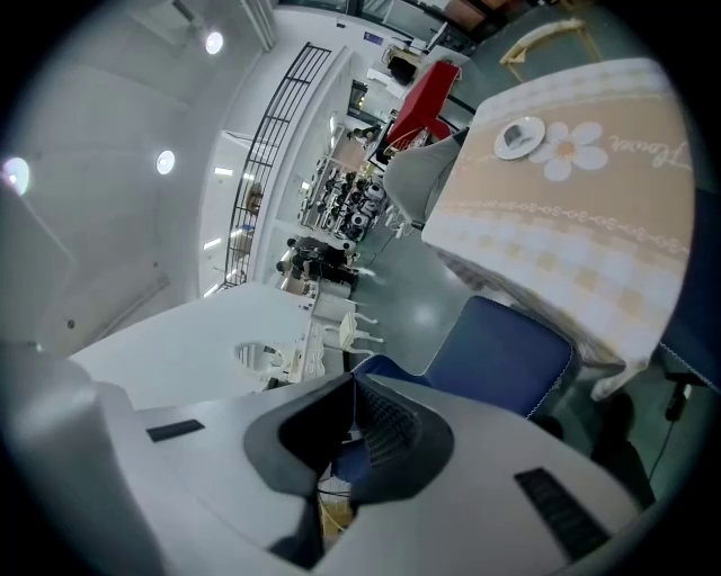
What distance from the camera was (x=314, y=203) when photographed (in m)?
4.23

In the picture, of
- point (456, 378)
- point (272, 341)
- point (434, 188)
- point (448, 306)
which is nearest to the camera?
point (456, 378)

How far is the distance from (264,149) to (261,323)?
4.48m

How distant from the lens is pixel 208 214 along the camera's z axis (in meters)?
4.14

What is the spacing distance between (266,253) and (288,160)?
256.3 cm

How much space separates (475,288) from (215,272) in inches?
281.92

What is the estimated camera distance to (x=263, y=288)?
3.06 meters

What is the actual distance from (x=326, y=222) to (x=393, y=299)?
355.2 centimetres

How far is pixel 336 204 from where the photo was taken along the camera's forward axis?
14.106 ft

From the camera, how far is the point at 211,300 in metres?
2.21

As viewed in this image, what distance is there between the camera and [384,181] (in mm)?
797

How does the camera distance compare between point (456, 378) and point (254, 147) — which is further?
point (254, 147)

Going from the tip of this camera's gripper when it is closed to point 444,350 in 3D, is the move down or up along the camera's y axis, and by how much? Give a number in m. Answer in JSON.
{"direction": "down", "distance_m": 0.172}

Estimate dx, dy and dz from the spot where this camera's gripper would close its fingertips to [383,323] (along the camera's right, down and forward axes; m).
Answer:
(0.338, 0.315, 1.822)

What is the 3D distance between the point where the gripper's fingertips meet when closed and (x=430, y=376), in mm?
643

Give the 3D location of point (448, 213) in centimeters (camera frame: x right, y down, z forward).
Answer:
(28.2, -23.6, 44.5)

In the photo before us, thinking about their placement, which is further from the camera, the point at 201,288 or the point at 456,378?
the point at 201,288

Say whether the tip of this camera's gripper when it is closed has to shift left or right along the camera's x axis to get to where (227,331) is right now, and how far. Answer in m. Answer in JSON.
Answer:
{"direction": "left", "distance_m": 1.706}

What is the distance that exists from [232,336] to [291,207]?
412.1cm

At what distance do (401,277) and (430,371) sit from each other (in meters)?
1.37

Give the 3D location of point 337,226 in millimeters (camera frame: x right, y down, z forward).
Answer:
(-484, -1805, 4513)

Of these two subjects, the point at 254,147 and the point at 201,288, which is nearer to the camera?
the point at 254,147

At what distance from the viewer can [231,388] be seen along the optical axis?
4.513ft

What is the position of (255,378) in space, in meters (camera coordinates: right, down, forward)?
(-1.099, 0.959, 1.600)

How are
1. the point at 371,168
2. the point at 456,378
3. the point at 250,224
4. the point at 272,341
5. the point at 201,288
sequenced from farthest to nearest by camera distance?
1. the point at 201,288
2. the point at 250,224
3. the point at 371,168
4. the point at 272,341
5. the point at 456,378

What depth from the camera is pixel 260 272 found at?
4.76 m

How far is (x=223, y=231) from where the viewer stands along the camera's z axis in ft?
15.85
